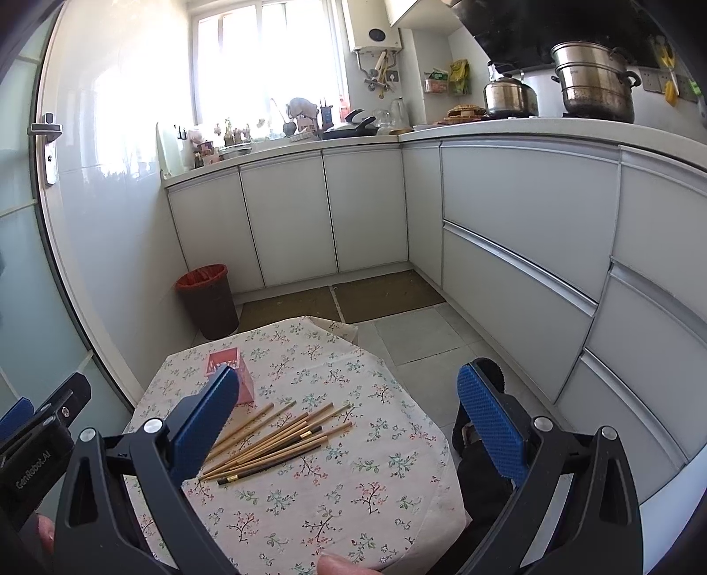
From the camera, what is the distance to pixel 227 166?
3.511ft

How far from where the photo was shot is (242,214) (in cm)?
120.0

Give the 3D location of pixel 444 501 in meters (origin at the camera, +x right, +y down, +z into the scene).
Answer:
(0.135, 0.293, 0.282)

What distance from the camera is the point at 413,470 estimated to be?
345mm

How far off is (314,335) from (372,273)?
87.3cm

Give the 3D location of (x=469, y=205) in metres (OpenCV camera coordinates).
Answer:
(0.403, -0.290, 0.818)

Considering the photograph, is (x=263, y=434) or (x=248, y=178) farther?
(x=248, y=178)

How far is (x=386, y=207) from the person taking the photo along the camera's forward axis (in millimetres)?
1332

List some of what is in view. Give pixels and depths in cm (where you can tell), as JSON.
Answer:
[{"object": "chopsticks", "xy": [274, 438], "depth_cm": 42.5}, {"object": "pink holder", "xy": [242, 387]}]

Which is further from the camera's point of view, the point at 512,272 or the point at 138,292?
the point at 138,292

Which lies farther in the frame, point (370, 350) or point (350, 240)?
point (350, 240)

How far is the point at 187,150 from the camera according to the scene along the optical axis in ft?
4.221

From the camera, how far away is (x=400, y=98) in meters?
1.446

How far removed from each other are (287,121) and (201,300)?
1279 mm

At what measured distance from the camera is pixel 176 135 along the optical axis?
44.44 inches

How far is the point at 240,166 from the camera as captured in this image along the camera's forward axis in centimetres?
109.5

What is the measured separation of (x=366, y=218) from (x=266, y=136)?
3.104ft

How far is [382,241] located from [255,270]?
0.678 metres
